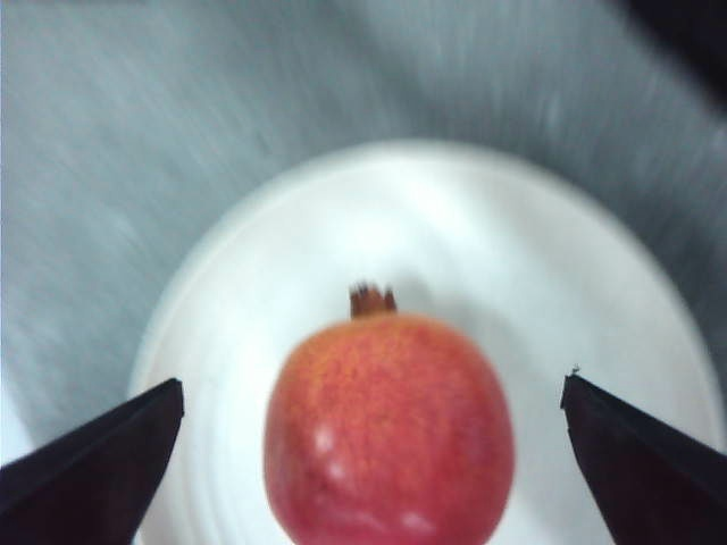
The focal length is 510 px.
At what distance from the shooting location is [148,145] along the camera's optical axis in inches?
9.34

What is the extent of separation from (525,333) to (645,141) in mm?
90

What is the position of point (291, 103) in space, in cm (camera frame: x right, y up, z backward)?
(-3.7, 7.5, -23.1)

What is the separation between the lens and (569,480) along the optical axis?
0.599 feet

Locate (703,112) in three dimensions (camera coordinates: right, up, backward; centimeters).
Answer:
(13.0, 6.2, -20.2)

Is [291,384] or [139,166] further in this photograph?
[139,166]

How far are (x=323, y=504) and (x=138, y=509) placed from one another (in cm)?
4.7

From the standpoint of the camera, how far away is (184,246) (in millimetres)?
226

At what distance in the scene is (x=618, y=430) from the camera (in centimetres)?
9.6

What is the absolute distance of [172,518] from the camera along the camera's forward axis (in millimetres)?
194

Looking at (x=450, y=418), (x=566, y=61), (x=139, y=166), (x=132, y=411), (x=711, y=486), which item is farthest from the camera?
(x=139, y=166)

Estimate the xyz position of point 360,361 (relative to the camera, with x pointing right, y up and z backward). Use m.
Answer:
(-0.003, -0.024, -0.138)

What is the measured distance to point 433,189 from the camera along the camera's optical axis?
0.19 m

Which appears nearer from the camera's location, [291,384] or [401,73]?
[291,384]

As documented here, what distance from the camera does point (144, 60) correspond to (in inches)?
9.68

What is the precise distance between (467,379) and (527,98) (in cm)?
13.4

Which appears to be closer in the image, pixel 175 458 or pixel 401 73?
pixel 175 458

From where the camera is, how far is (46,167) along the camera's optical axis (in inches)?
9.56

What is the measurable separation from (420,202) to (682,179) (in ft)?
0.33

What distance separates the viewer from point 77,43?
254 mm

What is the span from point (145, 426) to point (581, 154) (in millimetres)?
183

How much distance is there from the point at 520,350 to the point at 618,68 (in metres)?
0.12

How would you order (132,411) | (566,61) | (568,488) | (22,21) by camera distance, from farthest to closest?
1. (22,21)
2. (566,61)
3. (568,488)
4. (132,411)
